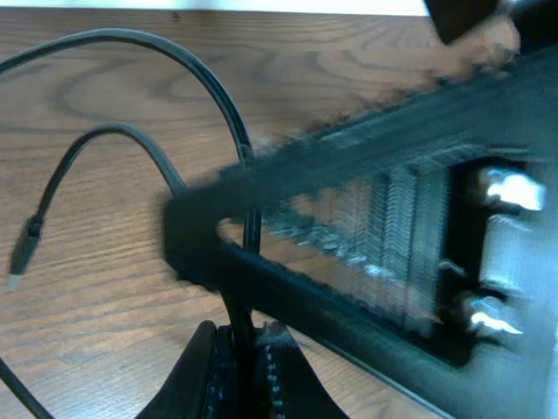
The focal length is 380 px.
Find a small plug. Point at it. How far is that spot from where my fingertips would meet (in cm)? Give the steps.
Where the fingertips would meet: at (241, 343), depth: about 9.5 cm
Small plug: at (24, 248), depth: about 33.1 cm
Ahead = object depth - fingertip depth = 33.1 - 9.5 = 23.6 cm
Right of the fingertips: about -19.4 cm
Down from the fingertips: about 0.0 cm
Total distance = sqrt(ahead^2 + right^2 + down^2) = sqrt(23.6^2 + (-19.4)^2 + 0.0^2) = 30.6 cm
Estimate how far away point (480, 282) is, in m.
0.065
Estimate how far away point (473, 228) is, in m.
0.065
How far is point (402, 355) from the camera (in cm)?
6.7
